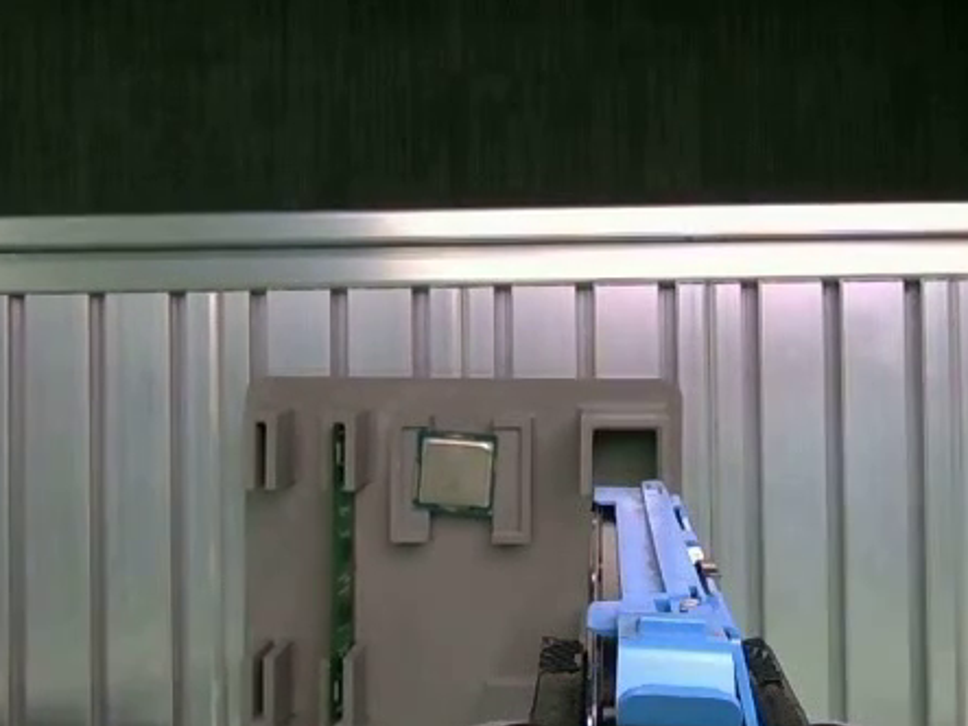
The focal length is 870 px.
<question>what depth is the processor chip seen at <457, 460> at
A rough figure will do.</question>
<answer>16 inches.</answer>
<question>More than 0.6 inches wide: is that true of the processor chip seen at <457, 460>?</question>
<answer>Yes</answer>
